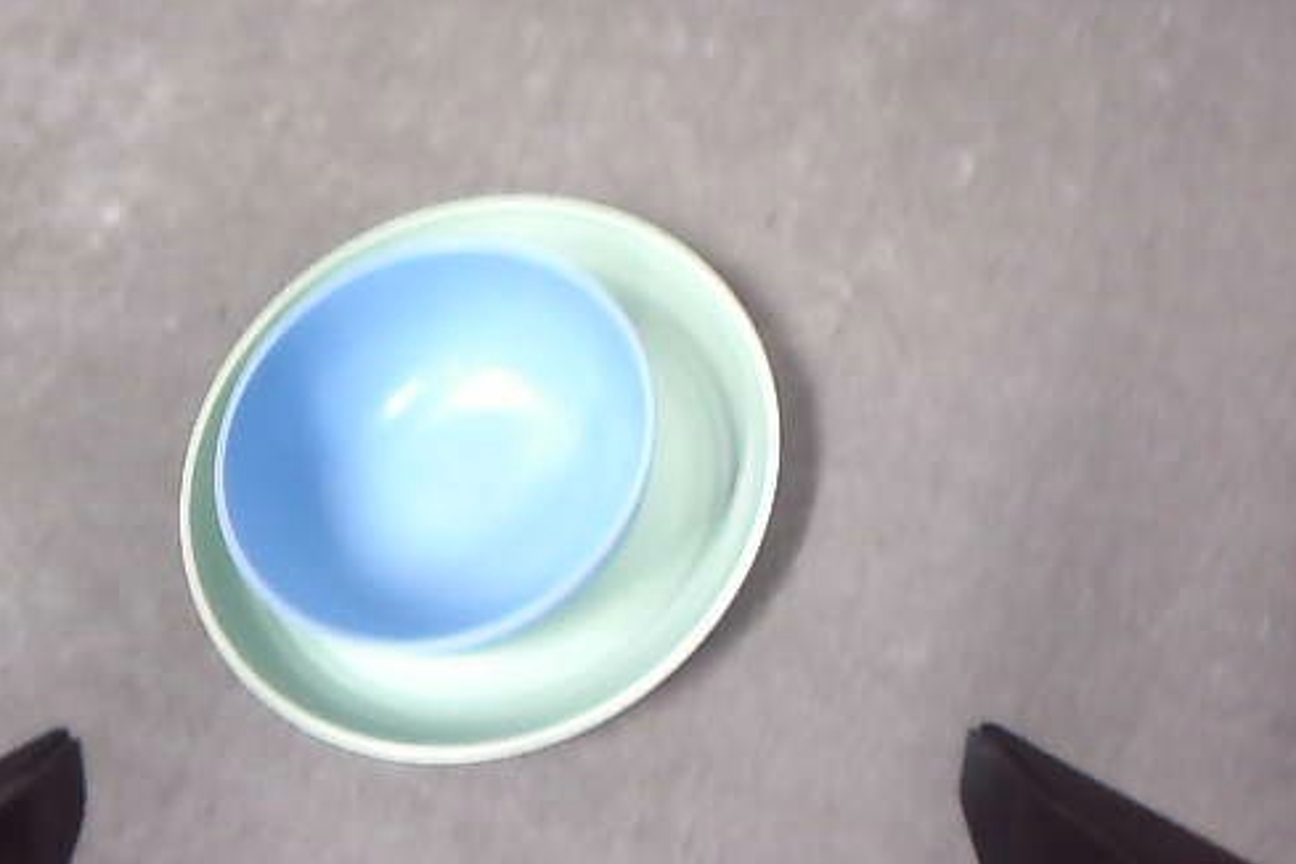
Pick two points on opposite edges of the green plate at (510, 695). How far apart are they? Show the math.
Real size ≈ 20.0 cm
Edges: (184, 479), (775, 479)
Size in the image = 775 - 184 = 591 px
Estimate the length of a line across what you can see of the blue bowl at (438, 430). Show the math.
Real size ≈ 12.9 cm
Edges: (434, 250), (434, 645)
Size in the image = 645 - 250 = 395 px
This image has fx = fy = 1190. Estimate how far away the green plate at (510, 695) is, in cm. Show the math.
Depth = focal length · real size / size in the image = 1190 · 20.0 / 591 = 40.3 cm
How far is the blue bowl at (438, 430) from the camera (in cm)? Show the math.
Depth = focal length · real size / size in the image = 1190 · 12.9 / 395 = 38.9 cm
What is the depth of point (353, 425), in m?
0.42
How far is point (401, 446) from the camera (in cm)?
41.9
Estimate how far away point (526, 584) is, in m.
0.38
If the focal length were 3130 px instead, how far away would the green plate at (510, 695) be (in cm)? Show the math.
Depth = focal length · real size / size in the image = 3130 · 20.0 / 591 = 105.9 cm
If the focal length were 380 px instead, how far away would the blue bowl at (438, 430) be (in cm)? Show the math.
Depth = focal length · real size / size in the image = 380 · 12.9 / 395 = 12.4 cm
